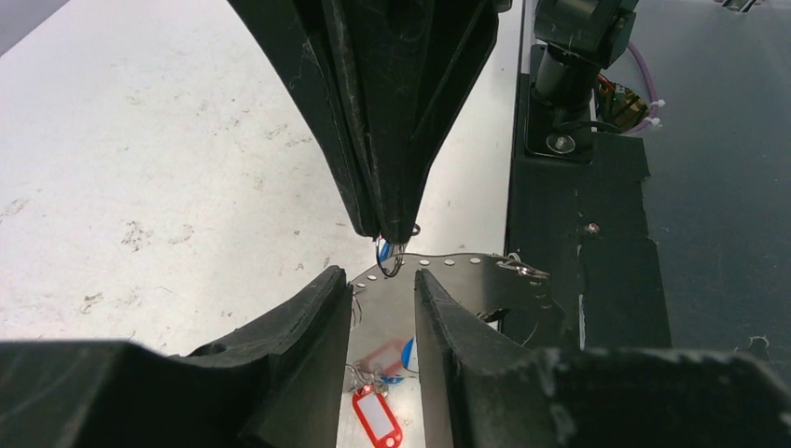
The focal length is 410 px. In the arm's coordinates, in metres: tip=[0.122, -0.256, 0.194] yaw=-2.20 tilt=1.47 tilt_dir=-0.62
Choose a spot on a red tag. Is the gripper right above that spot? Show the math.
Red tag: at (371, 410)
Spot straight below the gripper: (388, 389)
Error right in the image ≈ -0.012 m
Error up in the image ≈ -0.015 m
Image right, in the arm's axes = (cos(yaw), sin(yaw)) = (cos(-2.20), sin(-2.20)) = (-0.589, -0.808)
Image up, in the arm's axes = (-sin(yaw), cos(yaw)) = (0.808, -0.589)
Move = error right × image right + error up × image up = -0.012 × (-0.589, -0.808) + (-0.015) × (0.808, -0.589) = (-0.005, 0.019) m
New position = tip + move = (0.122, -0.256) + (-0.005, 0.019) = (0.117, -0.237) m
Distance to move = √((-0.005)² + 0.019²) = 0.01965 m
Lined up (within 0.02 m)? 0.01965 < 0.02, so yes
